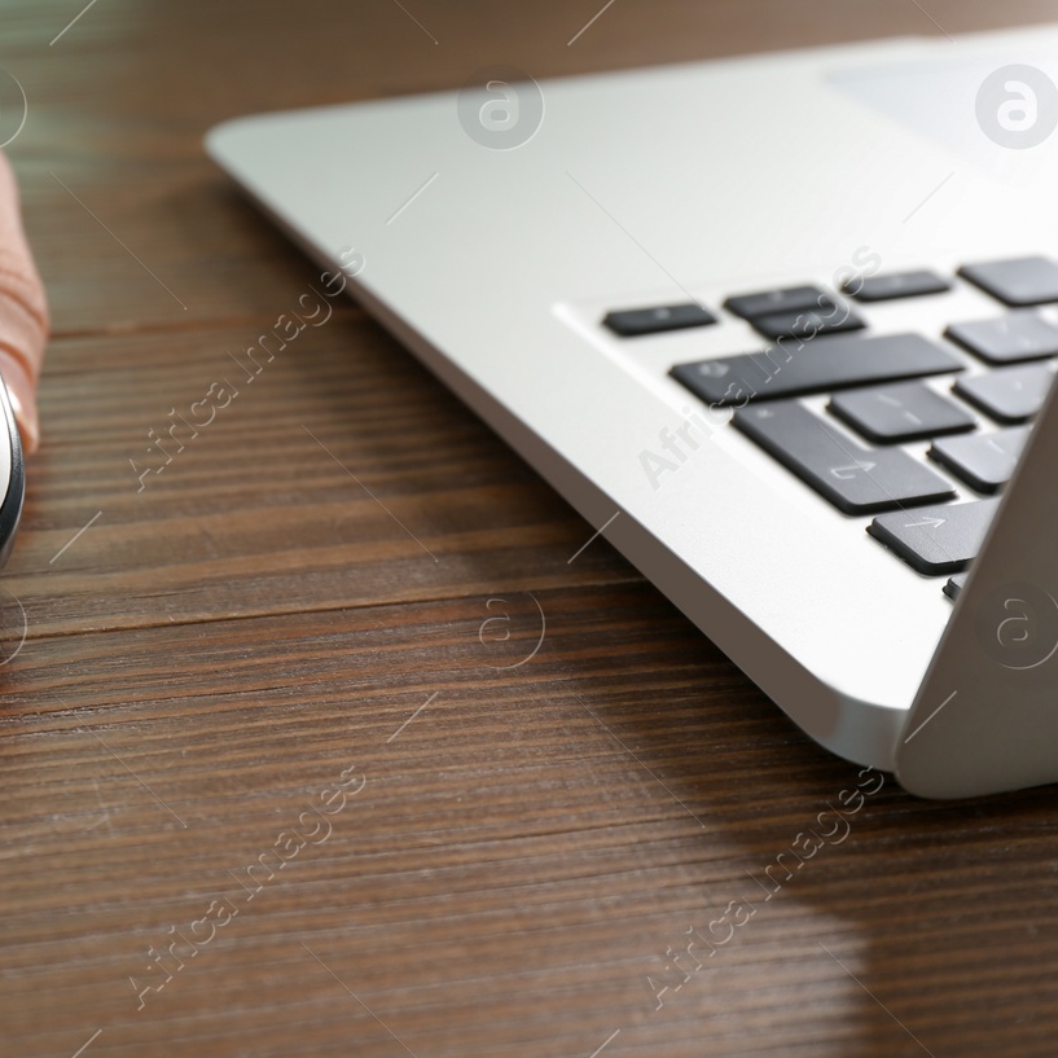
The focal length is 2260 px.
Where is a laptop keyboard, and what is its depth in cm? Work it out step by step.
Position in the image: (890, 394)
Edges: (604, 323), (1046, 394)
Apparent span = √((1046 - 604)² + (394 - 323)²) = 448 px
Physical span ≈ 6.1 cm
Distance from the camera = focal length · physical span / apparent span = 2260 · 6.1 / 448 = 30.8 cm
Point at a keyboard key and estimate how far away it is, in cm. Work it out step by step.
Position in the image: (815, 367)
Edges: (677, 381), (960, 359)
Apparent span = √((960 - 677)² + (381 - 359)²) = 284 px
Physical span ≈ 4.0 cm
Distance from the camera = focal length · physical span / apparent span = 2260 · 4.0 / 284 = 31.8 cm
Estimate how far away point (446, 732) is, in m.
0.275
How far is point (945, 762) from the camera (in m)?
0.259
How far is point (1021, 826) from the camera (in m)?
0.263
